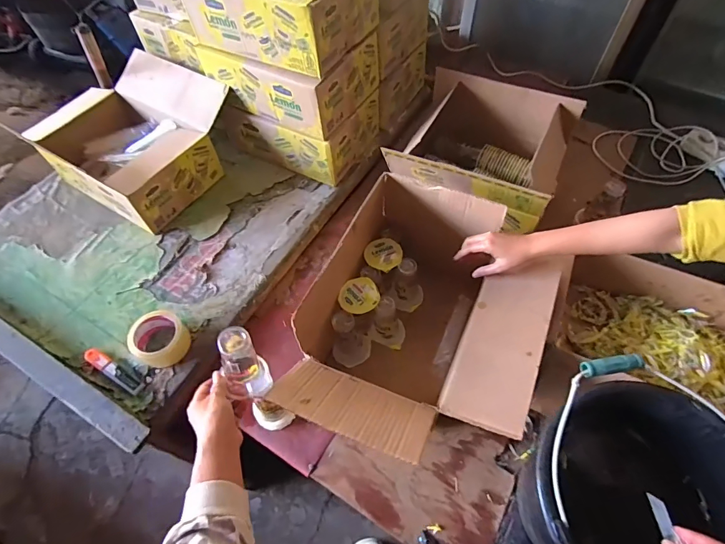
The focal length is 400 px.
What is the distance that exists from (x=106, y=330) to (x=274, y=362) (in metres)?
0.344

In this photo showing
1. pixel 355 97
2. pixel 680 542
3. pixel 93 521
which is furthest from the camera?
pixel 93 521

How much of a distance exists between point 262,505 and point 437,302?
89.1cm

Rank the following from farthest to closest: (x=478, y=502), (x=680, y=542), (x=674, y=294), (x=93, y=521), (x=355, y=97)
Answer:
(x=93, y=521), (x=355, y=97), (x=674, y=294), (x=478, y=502), (x=680, y=542)

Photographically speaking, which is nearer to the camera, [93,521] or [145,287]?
[145,287]

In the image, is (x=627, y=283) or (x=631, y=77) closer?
(x=627, y=283)

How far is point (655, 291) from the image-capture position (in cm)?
79.0

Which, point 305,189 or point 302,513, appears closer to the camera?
point 305,189

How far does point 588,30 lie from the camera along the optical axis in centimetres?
119.6

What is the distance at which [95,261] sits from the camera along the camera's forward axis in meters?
0.901

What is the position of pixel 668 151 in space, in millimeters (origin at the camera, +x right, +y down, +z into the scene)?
(829, -327, 1087)

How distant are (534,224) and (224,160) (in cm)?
76.5

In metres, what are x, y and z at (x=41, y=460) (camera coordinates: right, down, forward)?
(-1.063, 0.625, 1.329)

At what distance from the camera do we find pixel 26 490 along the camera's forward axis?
1295 mm

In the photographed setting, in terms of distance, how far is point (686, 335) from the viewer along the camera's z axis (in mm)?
743

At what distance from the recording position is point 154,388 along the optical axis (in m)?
0.744

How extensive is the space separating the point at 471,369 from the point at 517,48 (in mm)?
1150

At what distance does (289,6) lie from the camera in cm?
68.8

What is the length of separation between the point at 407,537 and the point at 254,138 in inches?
35.60

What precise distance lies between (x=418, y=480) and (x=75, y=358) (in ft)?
2.224

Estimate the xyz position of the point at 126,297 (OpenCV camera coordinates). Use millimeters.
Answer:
(-496, 53, 845)

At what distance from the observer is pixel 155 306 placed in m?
0.834

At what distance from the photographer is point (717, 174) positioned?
1.022 meters
